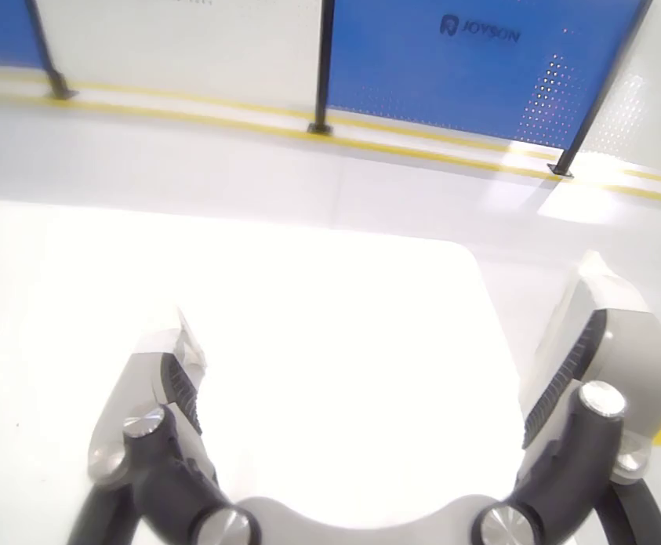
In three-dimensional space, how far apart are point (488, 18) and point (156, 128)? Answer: 1.72 m
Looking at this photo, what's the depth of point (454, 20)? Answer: 1.72 m
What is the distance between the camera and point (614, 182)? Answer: 2.08 m
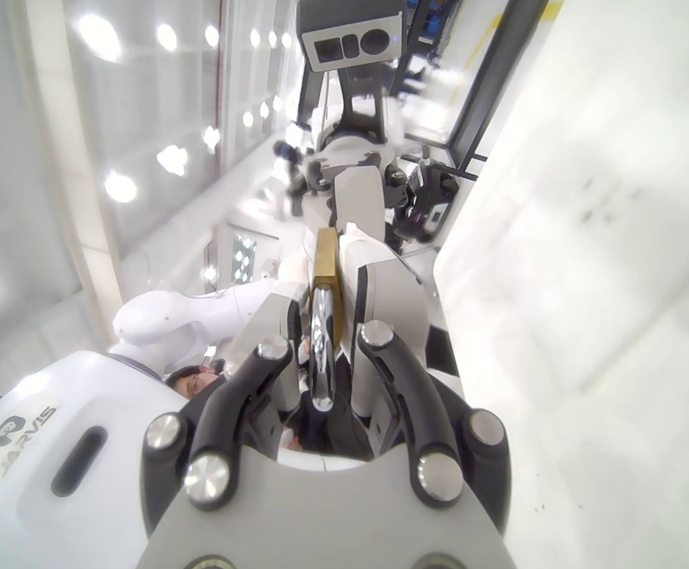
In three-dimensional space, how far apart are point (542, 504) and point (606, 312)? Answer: 0.16 m
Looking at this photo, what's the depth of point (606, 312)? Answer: 0.23 m
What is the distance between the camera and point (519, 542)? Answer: 0.25 m
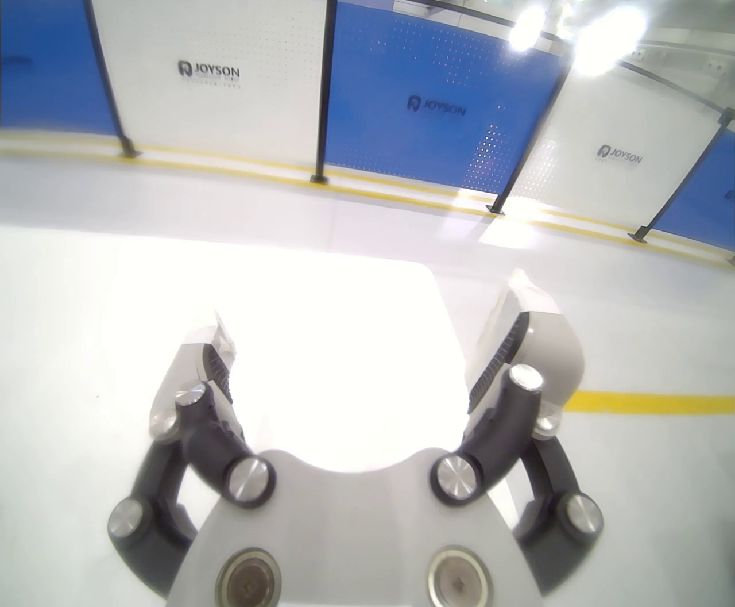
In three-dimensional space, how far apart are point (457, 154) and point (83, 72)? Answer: 2.60 m
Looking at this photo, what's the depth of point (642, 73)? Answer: 1.55 m
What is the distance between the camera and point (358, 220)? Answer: 1.79 m
